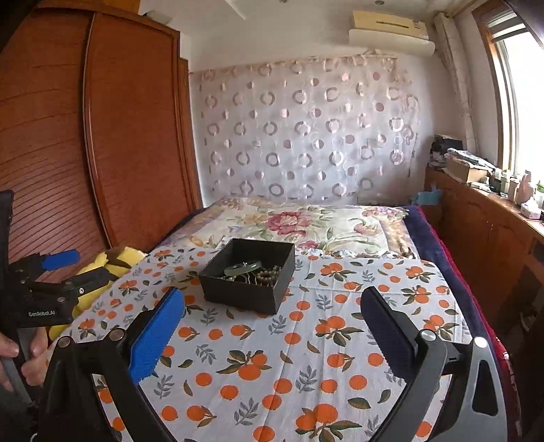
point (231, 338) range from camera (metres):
0.27
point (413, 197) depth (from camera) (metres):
1.67
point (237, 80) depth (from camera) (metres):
1.93
